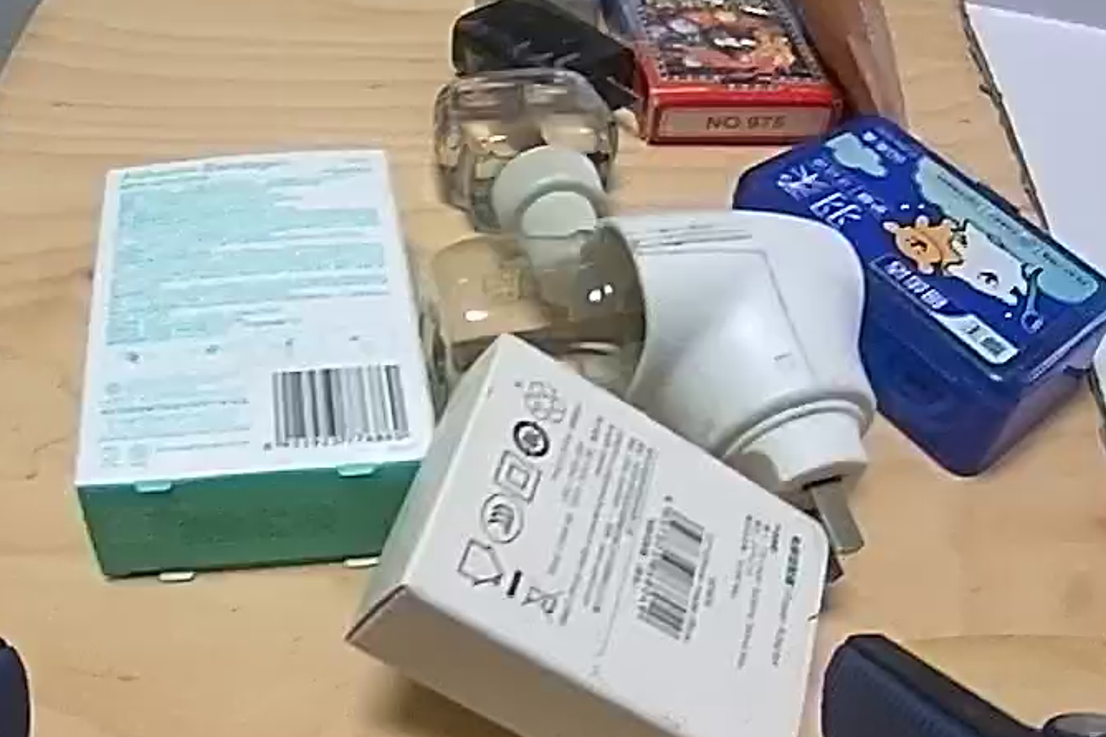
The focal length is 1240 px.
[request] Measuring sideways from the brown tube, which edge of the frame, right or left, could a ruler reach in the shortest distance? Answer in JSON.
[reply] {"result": "right"}
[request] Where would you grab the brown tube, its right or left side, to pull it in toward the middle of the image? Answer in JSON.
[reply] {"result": "left"}
